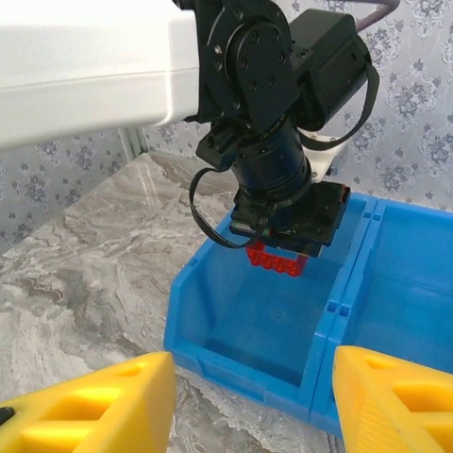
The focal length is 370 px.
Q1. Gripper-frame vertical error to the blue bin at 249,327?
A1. 21.9 cm down

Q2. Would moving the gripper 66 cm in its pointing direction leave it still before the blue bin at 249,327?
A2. Nope

